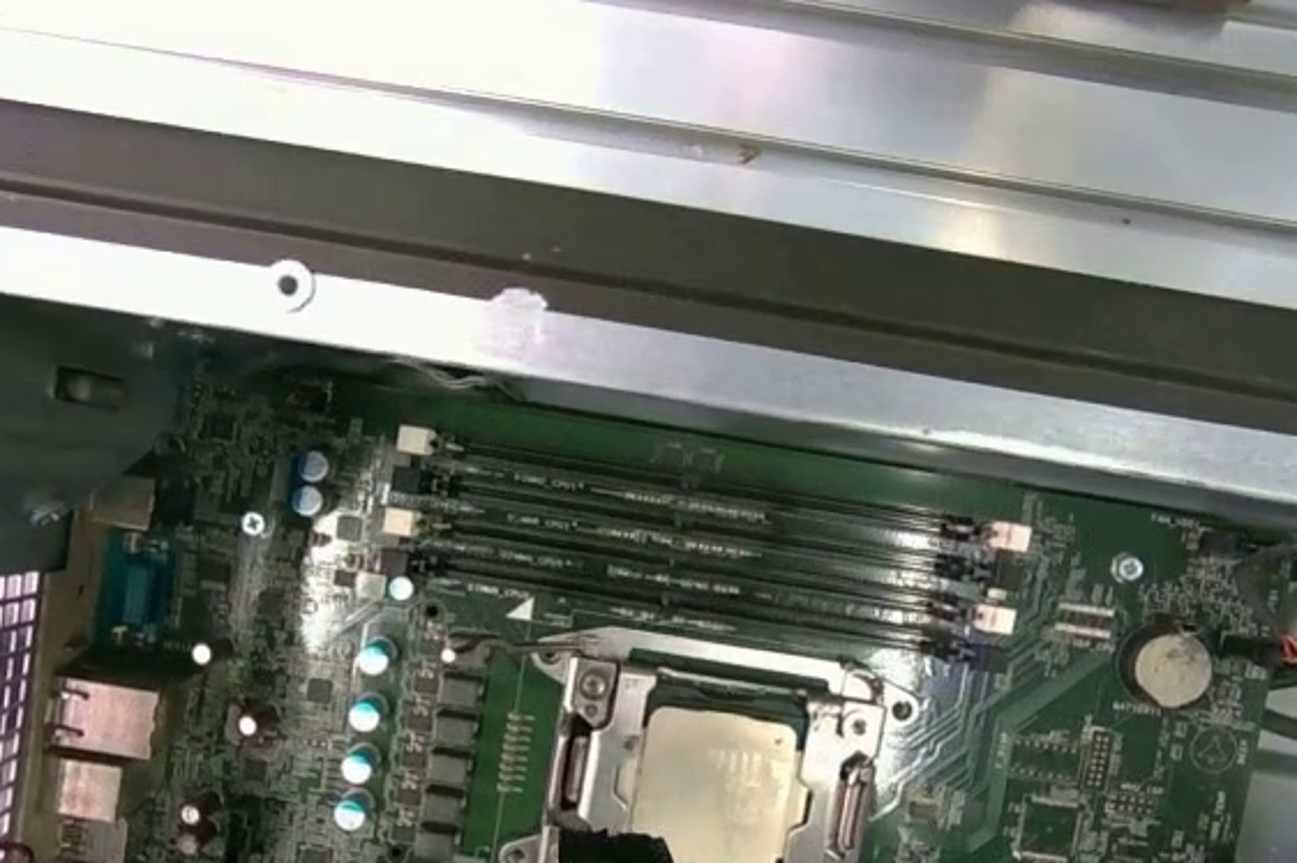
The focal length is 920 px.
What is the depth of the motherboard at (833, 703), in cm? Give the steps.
Real size ≈ 31.1 cm
Edge pixels: (58, 714), (1262, 698)
Apparent size = √((1262 - 58)² + (714 - 698)²) = 1204 px
Distance from the camera = focal length · real size / apparent size = 920 · 31.1 / 1204 = 23.8 cm
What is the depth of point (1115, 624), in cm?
24.3
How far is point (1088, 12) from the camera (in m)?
0.258
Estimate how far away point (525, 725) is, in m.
0.246
